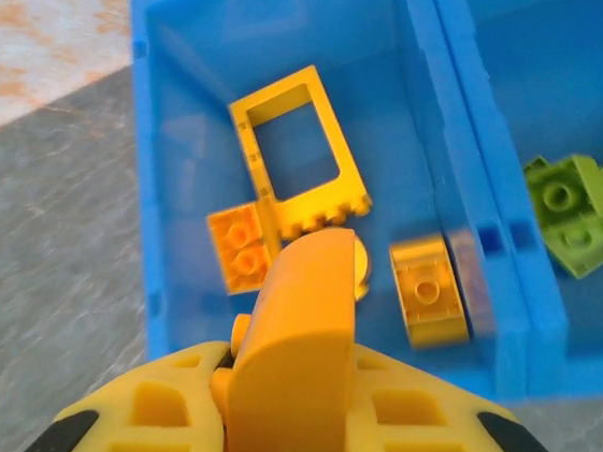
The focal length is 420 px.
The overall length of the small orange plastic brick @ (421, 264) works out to 2 inches.
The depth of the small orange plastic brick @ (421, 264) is 9 inches.
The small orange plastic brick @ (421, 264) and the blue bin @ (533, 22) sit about 7 inches from each other.
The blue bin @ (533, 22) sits 11 inches from the camera.
